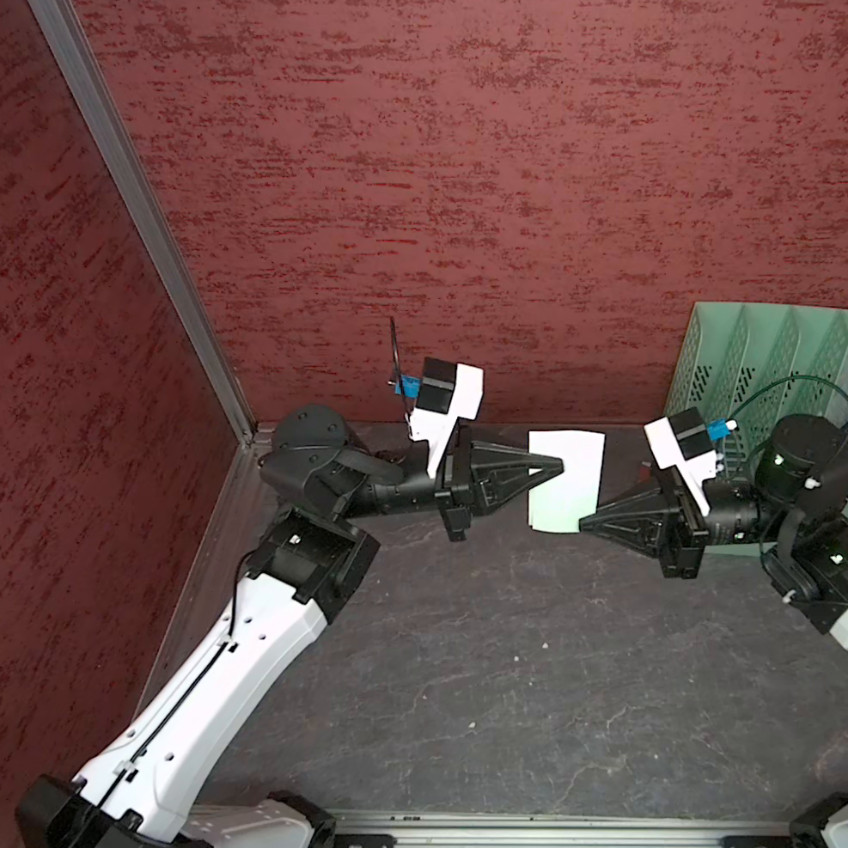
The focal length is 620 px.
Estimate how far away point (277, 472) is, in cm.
45.0
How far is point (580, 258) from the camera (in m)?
0.98
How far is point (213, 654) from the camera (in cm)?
44.8
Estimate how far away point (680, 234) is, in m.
0.95
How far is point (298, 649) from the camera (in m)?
0.49
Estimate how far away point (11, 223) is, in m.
0.69
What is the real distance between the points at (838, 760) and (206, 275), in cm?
119.5
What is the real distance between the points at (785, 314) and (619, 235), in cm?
32.8
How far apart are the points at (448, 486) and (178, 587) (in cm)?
78.0
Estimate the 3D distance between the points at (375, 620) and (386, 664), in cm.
7.7
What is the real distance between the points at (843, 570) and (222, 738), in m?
0.49
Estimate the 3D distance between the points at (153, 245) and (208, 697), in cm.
79.3
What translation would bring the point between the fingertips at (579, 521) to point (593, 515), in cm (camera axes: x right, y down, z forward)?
1.2, -0.7, -0.8
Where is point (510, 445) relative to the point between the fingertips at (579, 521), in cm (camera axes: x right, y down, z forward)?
-6.3, -6.7, -5.1
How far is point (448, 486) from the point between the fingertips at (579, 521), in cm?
14.5
